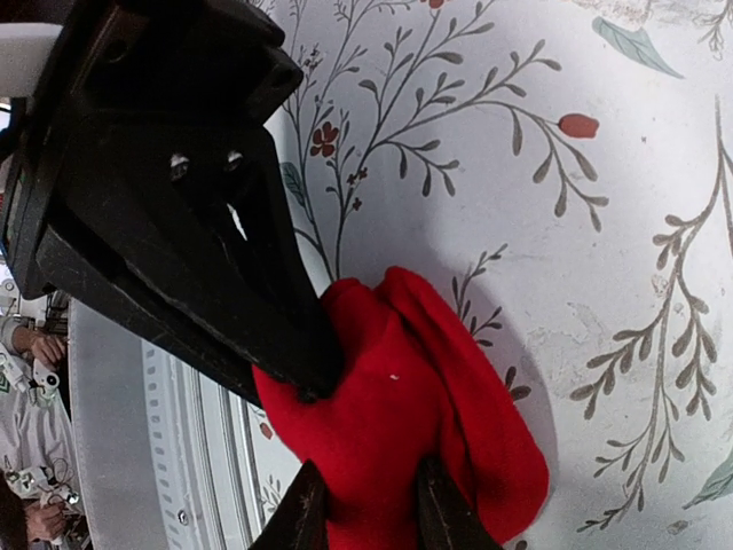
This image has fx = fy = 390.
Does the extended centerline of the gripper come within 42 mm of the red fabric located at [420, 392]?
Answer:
yes
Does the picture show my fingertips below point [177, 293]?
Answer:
yes
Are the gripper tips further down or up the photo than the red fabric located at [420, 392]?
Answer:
down
